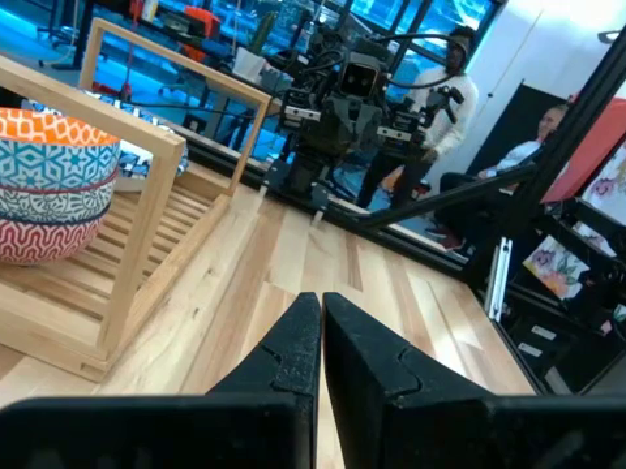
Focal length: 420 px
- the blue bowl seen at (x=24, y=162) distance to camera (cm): 26.6
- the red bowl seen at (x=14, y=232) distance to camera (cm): 29.1
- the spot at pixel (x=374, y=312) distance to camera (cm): 54.9
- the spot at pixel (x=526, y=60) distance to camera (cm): 519.2
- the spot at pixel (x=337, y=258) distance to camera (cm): 65.6
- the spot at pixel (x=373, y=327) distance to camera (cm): 8.4
